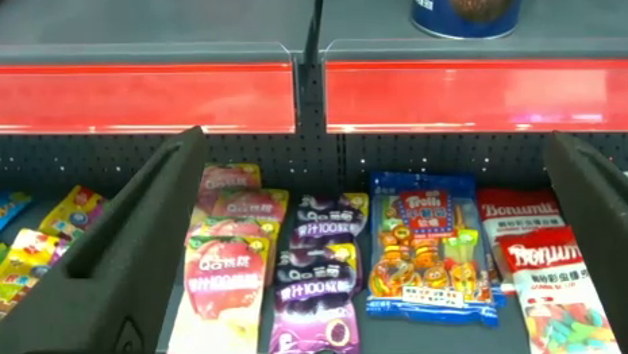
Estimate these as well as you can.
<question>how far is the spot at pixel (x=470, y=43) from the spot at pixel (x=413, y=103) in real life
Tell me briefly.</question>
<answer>Somewhere around 4.6 centimetres.</answer>
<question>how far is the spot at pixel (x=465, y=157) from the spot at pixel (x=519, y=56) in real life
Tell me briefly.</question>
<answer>Somewhere around 45.3 centimetres.</answer>
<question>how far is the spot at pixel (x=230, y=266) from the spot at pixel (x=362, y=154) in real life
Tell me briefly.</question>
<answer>Somewhere around 25.0 centimetres.</answer>
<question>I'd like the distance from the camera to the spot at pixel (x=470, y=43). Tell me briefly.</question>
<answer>About 23.5 centimetres.</answer>
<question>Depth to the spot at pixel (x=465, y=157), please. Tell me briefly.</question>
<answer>Depth: 65.9 centimetres.</answer>
